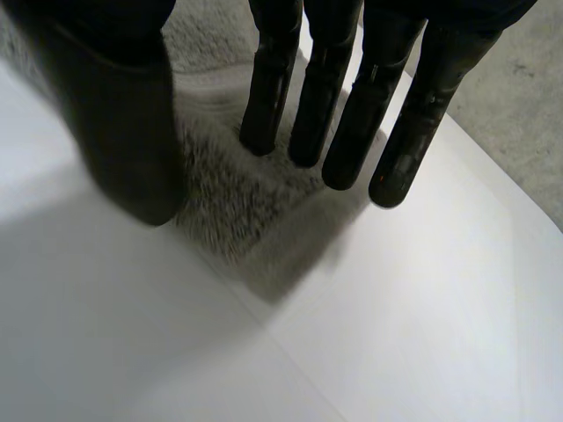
The surface at 516,192 has a depth from the camera of 0.493 metres.
The camera sees the surface at 553,139 at a depth of 0.497 metres.
Checking the surface at 509,300 against the surface at 458,148, the farther from the camera turns out to be the surface at 458,148.
Of the surface at 504,240 and the surface at 470,131, the one in front from the camera's view is the surface at 504,240.
The surface at 500,74 is at a depth of 0.499 metres.
